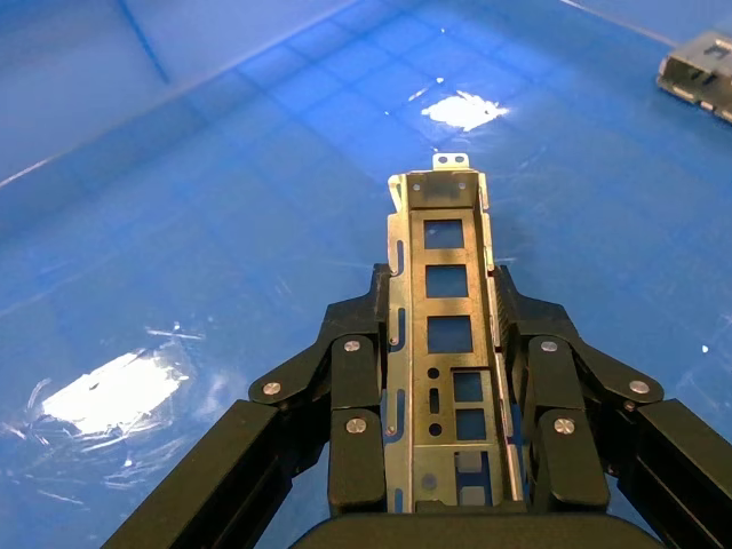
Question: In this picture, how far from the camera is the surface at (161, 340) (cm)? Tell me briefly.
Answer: About 17.8 cm.

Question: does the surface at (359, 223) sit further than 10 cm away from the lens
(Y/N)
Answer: Y

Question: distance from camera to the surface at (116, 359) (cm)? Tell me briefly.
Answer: It's about 17.7 cm away.

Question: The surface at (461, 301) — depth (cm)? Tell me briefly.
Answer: Estimated at 16.2 cm.

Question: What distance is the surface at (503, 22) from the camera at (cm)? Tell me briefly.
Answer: The depth is 25.0 cm.

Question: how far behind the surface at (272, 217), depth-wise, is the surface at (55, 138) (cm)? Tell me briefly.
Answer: Around 3.7 cm deeper.

